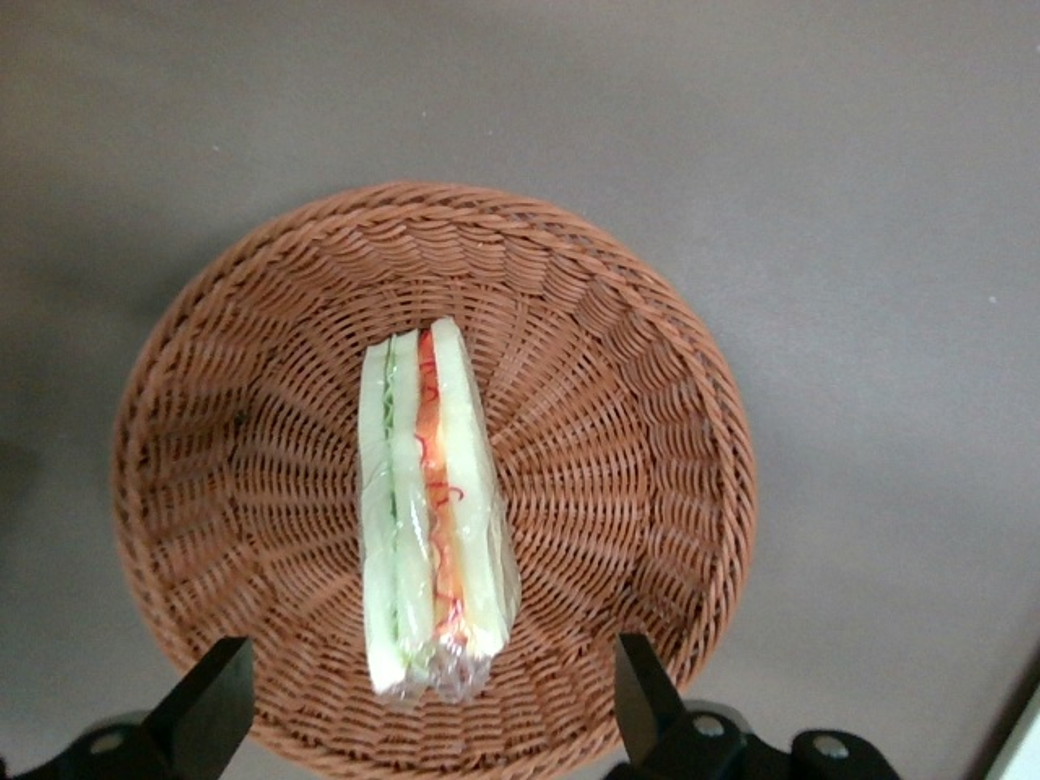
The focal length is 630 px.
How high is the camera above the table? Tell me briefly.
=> The camera is 325 millimeters above the table.
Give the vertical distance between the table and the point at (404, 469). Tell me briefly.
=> Measured up from the table, the point at (404, 469) is at 85 millimeters.
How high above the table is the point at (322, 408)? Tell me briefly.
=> Measured up from the table, the point at (322, 408) is at 16 millimeters.
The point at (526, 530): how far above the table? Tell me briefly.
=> Measured up from the table, the point at (526, 530) is at 17 millimeters.
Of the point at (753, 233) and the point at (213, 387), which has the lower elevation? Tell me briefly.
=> Of the point at (753, 233) and the point at (213, 387), the point at (753, 233) is lower.
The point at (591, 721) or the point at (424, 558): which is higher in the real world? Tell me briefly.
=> The one that's higher is the point at (424, 558).
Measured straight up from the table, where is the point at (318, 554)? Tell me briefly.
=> The point at (318, 554) is 15 millimeters above the table.
